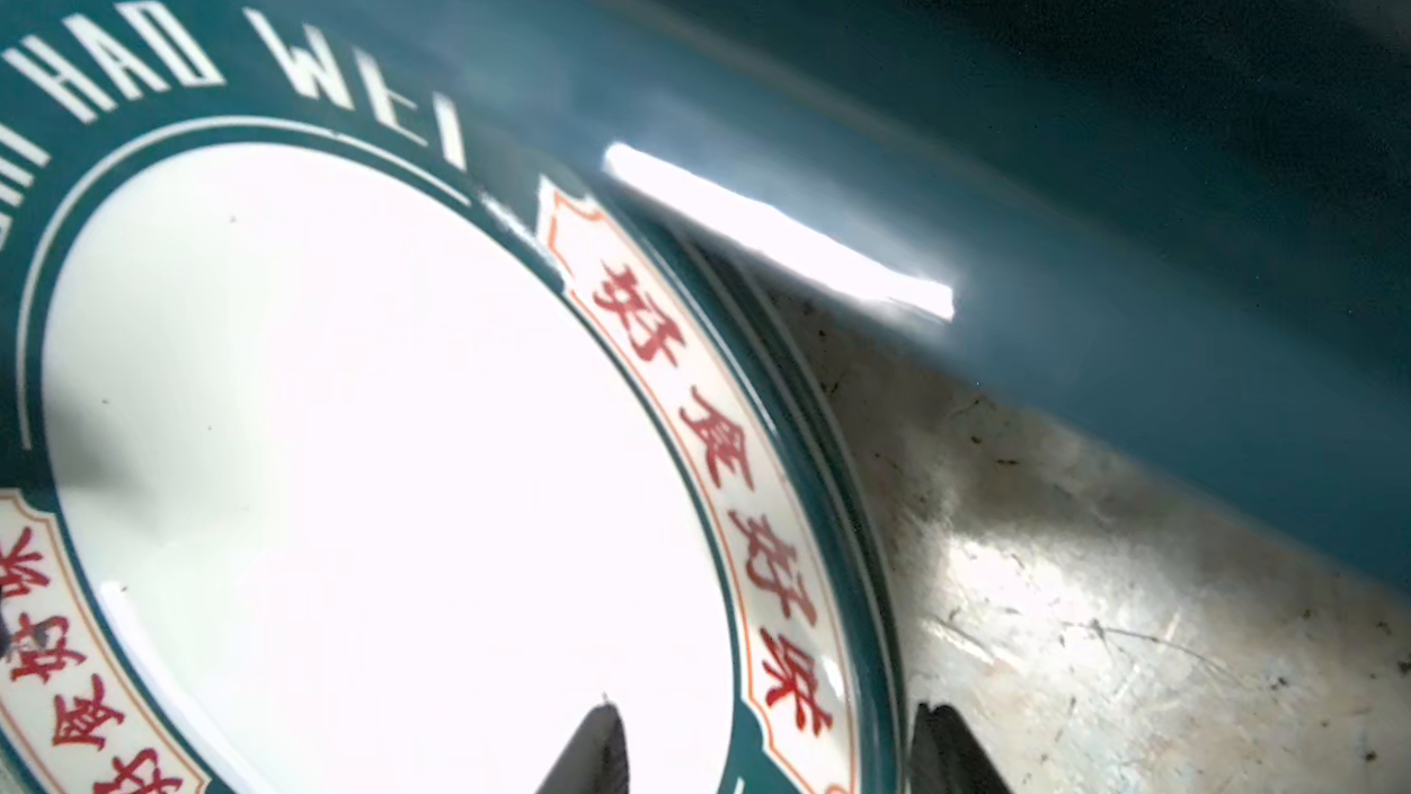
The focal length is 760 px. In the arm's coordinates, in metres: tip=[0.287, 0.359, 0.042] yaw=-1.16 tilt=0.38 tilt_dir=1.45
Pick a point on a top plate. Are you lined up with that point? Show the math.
Top plate: at (379, 467)
Going straight down, the gripper lands at: (785, 680)
Offset right in the picture: about -0.077 m
Offset up in the picture: about 0.014 m
Picture right, in the arm's axes = (cos(yaw), sin(yaw)) = (cos(-1.16), sin(-1.16)) = (0.399, -0.917)
Picture up, in the arm's axes = (-sin(yaw), cos(yaw)) = (0.917, 0.399)
Move = offset right * picture right + offset up * picture up = -0.077 * (0.399, -0.917) + 0.014 * (0.917, 0.399) = (-0.018, 0.076) m
Target = tip + move = (0.287, 0.359) + (-0.018, 0.076) = (0.269, 0.435) m
Distance to move = sqrt((-0.018)^2 + 0.076^2) = 0.078 m
Lined up (within 0.02 m)? 0.078 >= 0.02, so no
